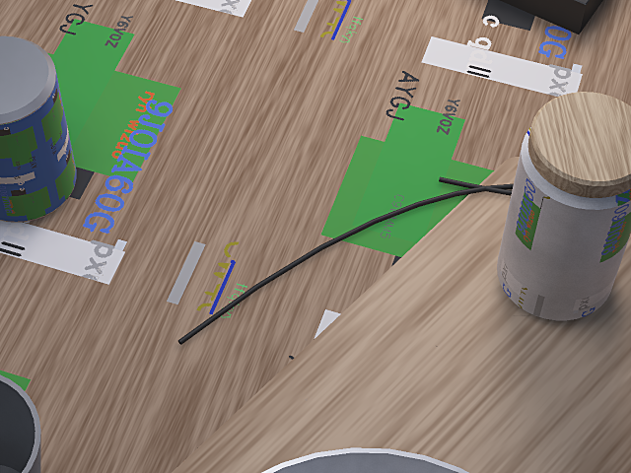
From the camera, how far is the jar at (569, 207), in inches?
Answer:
About 31.5 inches
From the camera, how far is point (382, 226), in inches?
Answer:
About 37.2 inches
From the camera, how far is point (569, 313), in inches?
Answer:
About 35.0 inches
